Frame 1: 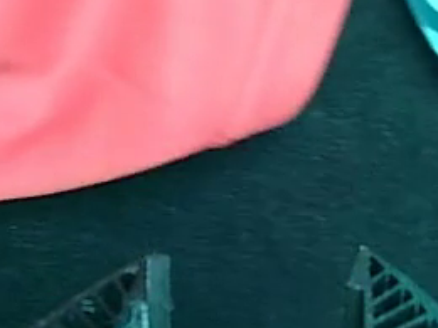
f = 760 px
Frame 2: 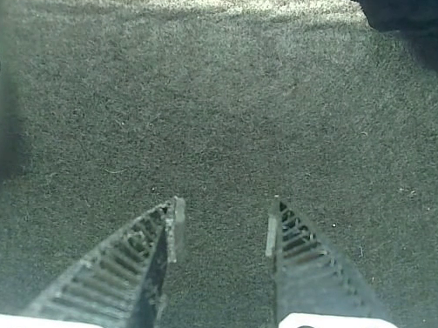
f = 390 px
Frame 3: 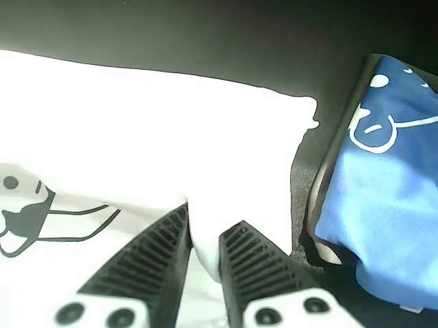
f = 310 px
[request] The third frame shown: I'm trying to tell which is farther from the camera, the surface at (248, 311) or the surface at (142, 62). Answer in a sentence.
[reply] Between the surface at (248, 311) and the surface at (142, 62), the more distant from the lens is the surface at (142, 62).
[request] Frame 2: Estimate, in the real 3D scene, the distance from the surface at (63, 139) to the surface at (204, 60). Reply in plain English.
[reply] Straight-line distance, the surface at (63, 139) to the surface at (204, 60): 8.1 centimeters.
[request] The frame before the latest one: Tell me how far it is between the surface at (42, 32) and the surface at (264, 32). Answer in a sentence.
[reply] The straight-line distance between the surface at (42, 32) and the surface at (264, 32) is 10.9 centimeters.
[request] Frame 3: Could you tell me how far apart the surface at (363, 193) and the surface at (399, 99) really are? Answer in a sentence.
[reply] The surface at (399, 99) lies at a distance from the surface at (363, 193) of about 6.5 centimeters.
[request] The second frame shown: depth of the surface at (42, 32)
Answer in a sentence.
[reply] The distance between the camera and the surface at (42, 32) comes out to 18.9 centimeters.
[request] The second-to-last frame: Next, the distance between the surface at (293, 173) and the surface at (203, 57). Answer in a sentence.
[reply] As the crow flies, the surface at (293, 173) to the surface at (203, 57) is 7.3 centimeters.
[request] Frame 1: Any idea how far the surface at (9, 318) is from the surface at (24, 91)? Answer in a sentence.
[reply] The direct distance between the surface at (9, 318) and the surface at (24, 91) works out to 8.2 centimeters.
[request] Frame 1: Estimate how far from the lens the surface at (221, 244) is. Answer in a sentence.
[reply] The distance between the camera and the surface at (221, 244) comes out to 22.3 centimeters.
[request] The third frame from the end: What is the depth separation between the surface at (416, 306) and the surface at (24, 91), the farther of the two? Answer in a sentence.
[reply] The additional distance from the camera to the surface at (24, 91), beyond the surface at (416, 306), is 7.1 centimeters.
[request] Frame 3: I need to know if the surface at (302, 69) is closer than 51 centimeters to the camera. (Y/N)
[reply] Y
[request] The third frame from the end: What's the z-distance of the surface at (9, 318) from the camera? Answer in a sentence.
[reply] The surface at (9, 318) lies at roughly 23.3 centimeters from the camera.
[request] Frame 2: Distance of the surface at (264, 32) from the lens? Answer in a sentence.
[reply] From the lens, the surface at (264, 32) is about 19.1 centimeters away.
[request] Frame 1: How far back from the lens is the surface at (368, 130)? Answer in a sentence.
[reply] The surface at (368, 130) has a depth from the camera of 20.8 centimeters.
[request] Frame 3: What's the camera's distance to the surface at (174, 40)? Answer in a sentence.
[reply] Judging by eye, the surface at (174, 40) is 22.6 centimeters from the camera.
